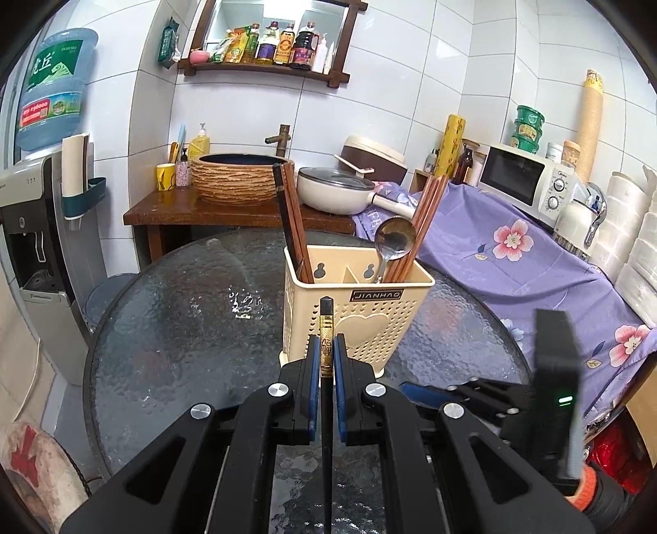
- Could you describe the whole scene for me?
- A black gripper holds a dark chopstick in front of a cream utensil holder on a round, dark, textured glass table. Behind it, a wooden side table holds a basin and a white pan, and a mirror with a shelf of bottles hangs on a white tiled wall. A water dispenser stands on the left, and a microwave sits near a purple floral cloth on the right.
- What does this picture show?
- It shows a gripper holding a chopstick near a utensil holder on a glass table in a white-tiled kitchen area.
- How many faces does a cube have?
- A cube has six faces.
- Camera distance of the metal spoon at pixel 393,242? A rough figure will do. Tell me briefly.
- Estimated at 27 centimeters.
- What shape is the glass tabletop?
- Round
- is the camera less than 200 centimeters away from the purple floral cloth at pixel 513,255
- yes
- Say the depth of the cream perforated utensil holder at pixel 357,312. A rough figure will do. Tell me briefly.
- Approximately 23 centimeters.
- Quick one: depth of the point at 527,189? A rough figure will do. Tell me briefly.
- 71 centimeters from the camera.
